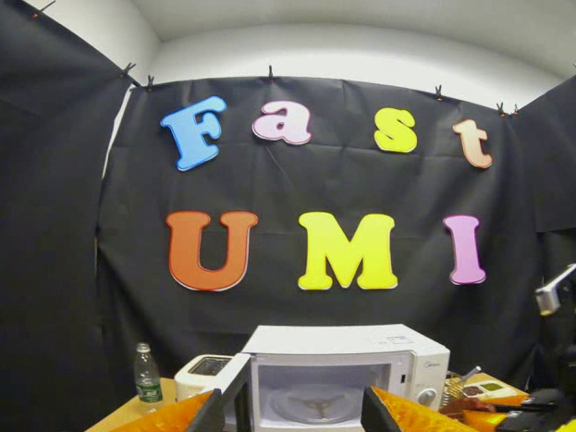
pixel (440, 118) depth value = 115 cm
proximity winner pixel (70, 270) vs pixel (498, 240) = pixel (70, 270)
depth at pixel (273, 156) = 107 cm
